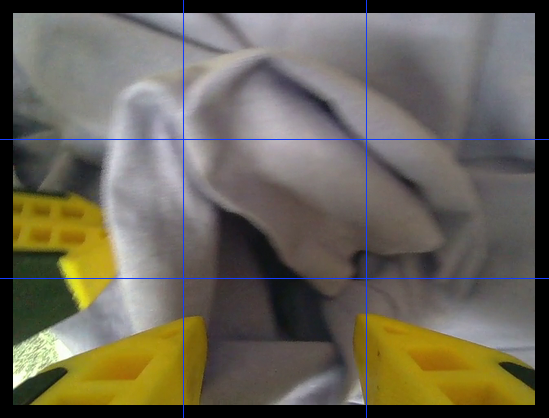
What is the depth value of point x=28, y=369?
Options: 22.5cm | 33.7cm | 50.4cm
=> 22.5cm
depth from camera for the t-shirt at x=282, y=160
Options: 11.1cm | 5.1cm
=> 11.1cm
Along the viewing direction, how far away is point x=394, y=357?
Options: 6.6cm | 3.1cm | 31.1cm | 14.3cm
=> 6.6cm
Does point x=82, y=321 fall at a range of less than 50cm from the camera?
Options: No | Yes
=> Yes
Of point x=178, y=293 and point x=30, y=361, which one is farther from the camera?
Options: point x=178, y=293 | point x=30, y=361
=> point x=30, y=361
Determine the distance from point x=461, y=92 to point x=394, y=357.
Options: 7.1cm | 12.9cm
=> 12.9cm
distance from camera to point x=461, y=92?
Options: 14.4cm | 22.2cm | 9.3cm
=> 14.4cm
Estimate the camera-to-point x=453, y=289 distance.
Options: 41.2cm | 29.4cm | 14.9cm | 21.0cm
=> 14.9cm
